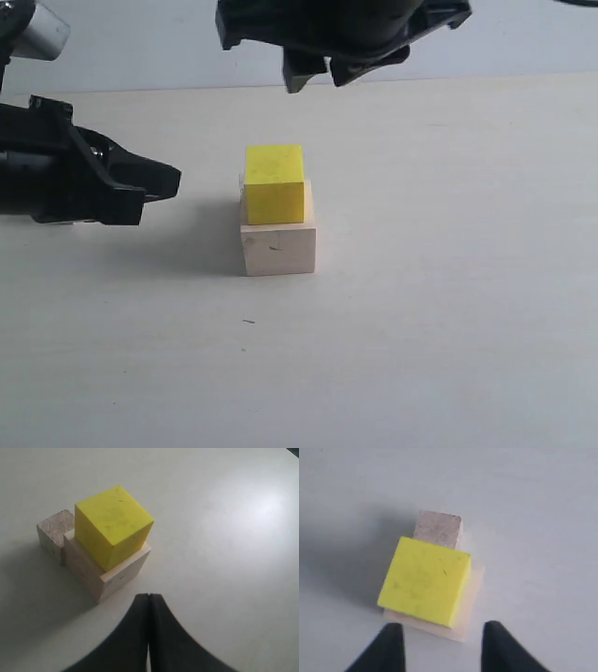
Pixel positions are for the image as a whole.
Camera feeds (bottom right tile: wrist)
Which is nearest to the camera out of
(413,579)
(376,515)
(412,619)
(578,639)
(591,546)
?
(413,579)

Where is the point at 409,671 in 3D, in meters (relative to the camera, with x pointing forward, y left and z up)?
(0.082, 0.010, -0.028)

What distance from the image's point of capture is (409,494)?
43.0 centimetres

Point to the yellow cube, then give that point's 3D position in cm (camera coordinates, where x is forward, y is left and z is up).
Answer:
(425, 580), at (25.5, 1.8, -1.7)

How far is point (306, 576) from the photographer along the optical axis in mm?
412

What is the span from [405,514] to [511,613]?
0.184 meters

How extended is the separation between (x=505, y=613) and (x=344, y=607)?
19.5 cm

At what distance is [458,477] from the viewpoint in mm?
430

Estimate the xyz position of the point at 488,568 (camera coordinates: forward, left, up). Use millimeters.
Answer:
(395, -49, -10)

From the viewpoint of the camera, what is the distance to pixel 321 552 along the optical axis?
1.374 feet

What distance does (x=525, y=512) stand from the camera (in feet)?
1.342

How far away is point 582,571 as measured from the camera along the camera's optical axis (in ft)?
1.263

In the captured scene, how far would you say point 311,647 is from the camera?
1.277 ft

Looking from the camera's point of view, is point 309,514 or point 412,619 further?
point 309,514

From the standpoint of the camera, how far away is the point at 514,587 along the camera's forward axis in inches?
15.23

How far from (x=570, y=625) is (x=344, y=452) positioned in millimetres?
372

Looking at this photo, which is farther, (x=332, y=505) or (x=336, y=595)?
(x=332, y=505)

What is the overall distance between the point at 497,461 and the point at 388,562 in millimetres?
195
